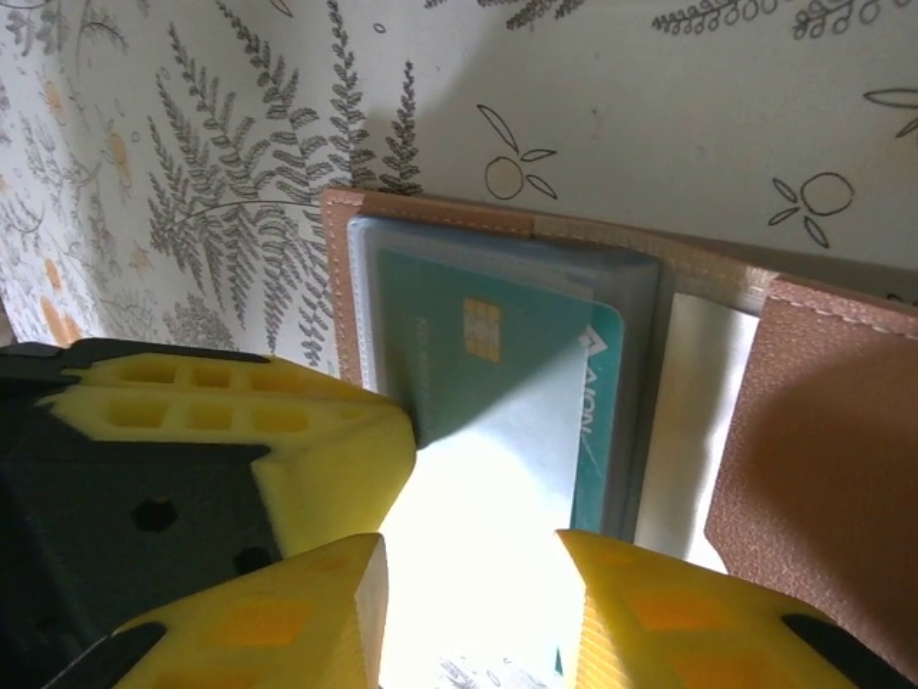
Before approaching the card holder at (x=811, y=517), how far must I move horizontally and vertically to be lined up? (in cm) 4.8 right, 1.6 up
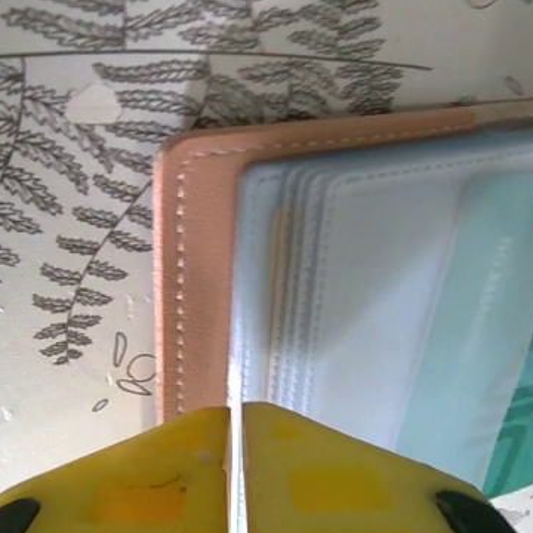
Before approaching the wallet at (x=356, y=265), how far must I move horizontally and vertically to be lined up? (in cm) 2.0 right, 2.2 up
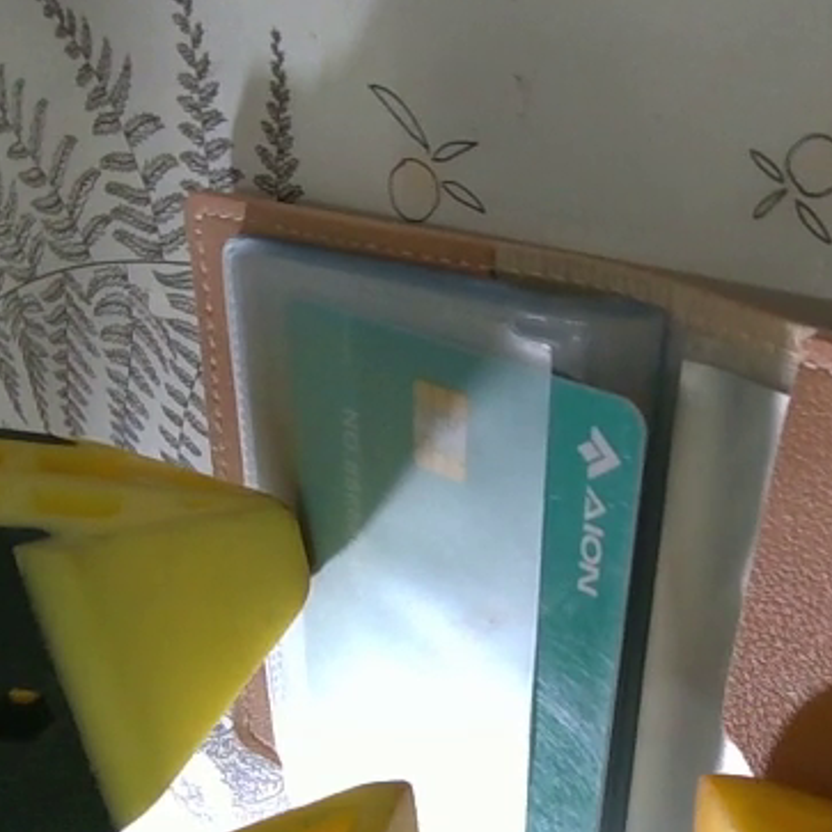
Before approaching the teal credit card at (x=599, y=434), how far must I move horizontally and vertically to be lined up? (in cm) 0.4 right, 4.0 up
